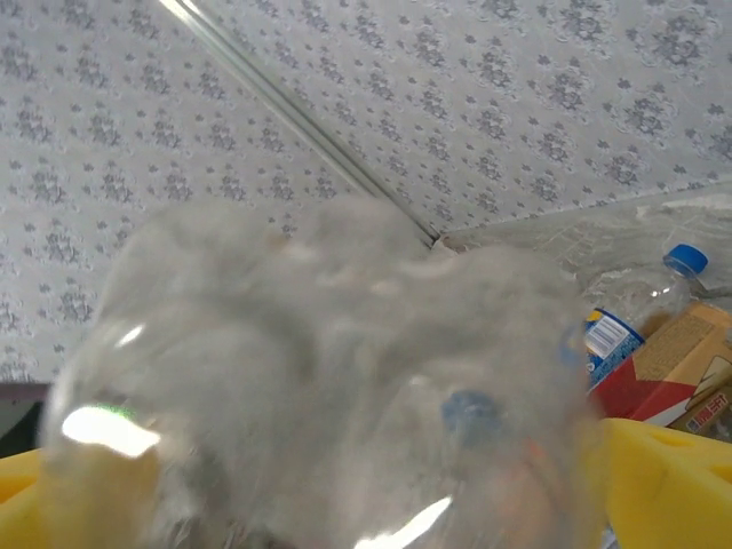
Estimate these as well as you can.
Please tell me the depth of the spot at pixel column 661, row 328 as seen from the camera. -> About 35.5 centimeters
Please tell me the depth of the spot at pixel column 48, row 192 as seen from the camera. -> About 62.3 centimeters
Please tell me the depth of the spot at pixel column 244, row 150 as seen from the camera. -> About 76.4 centimeters
